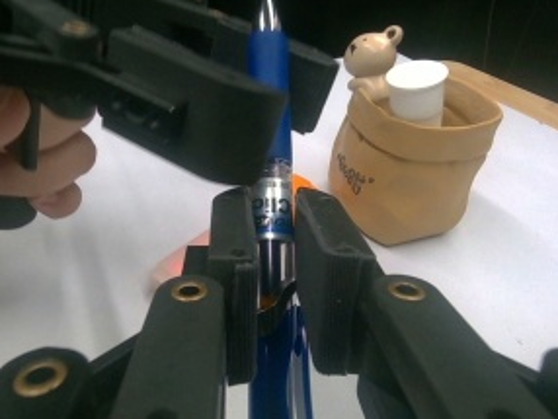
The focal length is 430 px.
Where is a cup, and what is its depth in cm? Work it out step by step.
Location: (414, 78)
Opposite edges: (416, 61), (416, 123)
Span in the image = 123 - 61 = 62 px
Physical span ≈ 3.0 cm
Distance from the camera = focal length · physical span / span in the image = 430 · 3.0 / 62 = 20.8 cm
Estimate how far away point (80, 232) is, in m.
0.25
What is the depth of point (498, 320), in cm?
20.3
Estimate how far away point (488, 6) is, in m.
1.21
